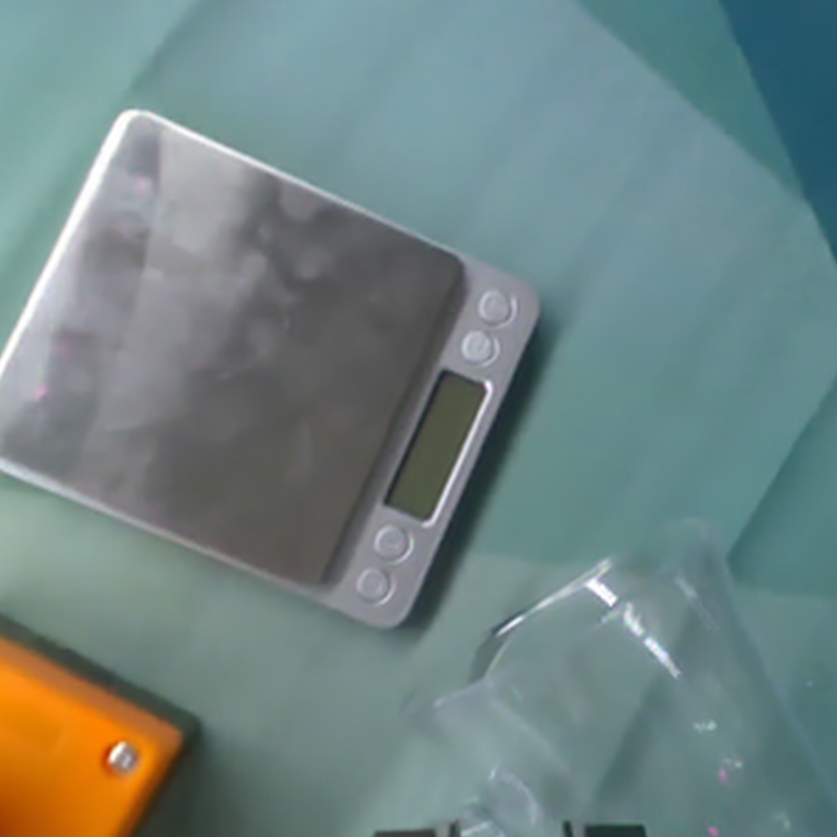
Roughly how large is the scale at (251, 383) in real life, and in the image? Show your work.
Physical size ≈ 12.3 cm
Edge pixels: (42, 277), (471, 467)
Size in the image = √((471 − 42)² + (467 − 277)²) = 469 px
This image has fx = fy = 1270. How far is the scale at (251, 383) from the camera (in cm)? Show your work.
Depth = focal length × physical size / size in the image = 1270 × 12.3 / 469 = 33.3 cm
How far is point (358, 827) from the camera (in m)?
0.34
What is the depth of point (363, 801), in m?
0.35
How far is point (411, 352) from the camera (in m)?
0.34
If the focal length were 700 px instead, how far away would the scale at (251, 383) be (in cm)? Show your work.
Depth = focal length × physical size / size in the image = 700 × 12.3 / 469 = 18.4 cm
